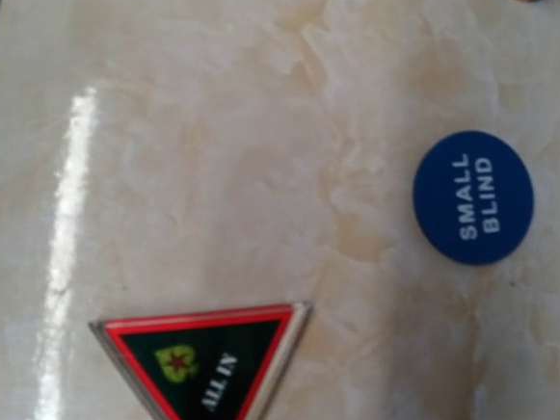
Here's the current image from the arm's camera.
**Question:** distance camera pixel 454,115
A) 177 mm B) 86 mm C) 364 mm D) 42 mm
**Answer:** A

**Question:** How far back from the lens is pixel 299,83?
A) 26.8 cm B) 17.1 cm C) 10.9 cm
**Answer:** B

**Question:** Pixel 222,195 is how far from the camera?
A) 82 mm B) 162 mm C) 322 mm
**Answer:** B

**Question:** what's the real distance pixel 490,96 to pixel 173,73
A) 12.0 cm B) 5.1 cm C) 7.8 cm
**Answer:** A

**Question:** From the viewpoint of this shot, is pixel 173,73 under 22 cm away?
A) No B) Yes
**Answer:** B

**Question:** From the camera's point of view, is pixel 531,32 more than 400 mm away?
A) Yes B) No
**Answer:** B

